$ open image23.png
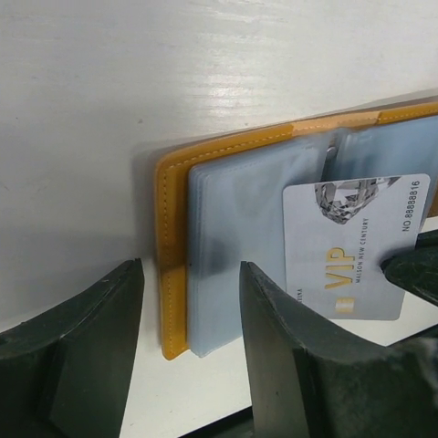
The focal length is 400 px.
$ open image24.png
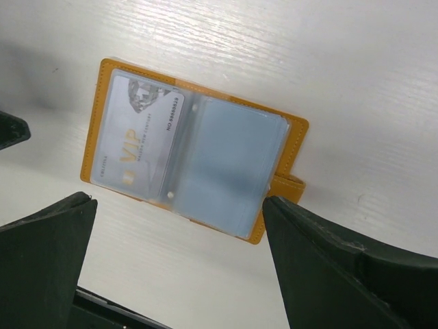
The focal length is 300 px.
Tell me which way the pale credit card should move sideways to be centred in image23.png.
Left.
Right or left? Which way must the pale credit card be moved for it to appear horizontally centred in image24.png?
Right.
